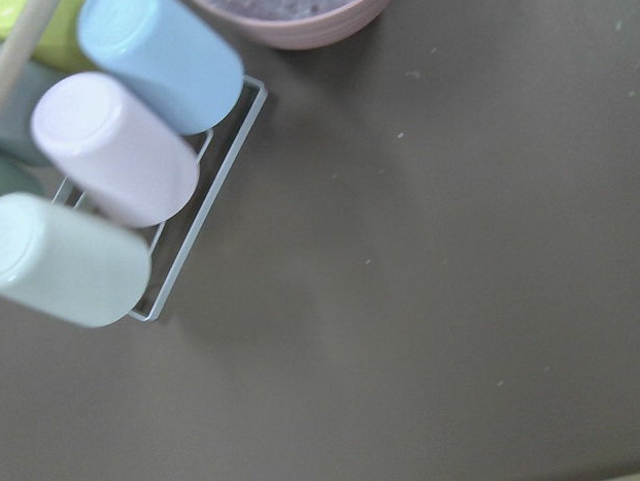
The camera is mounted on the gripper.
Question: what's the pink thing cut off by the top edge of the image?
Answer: a pink bowl

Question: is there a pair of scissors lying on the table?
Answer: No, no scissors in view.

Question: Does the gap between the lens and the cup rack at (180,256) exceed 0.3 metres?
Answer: Yes.

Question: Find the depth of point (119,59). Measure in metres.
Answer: Depth: 0.238 metres.

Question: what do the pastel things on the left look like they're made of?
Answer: They look like smooth plastic.

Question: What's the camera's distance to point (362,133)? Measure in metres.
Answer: Roughly 0.403 metres from the viewpoint.

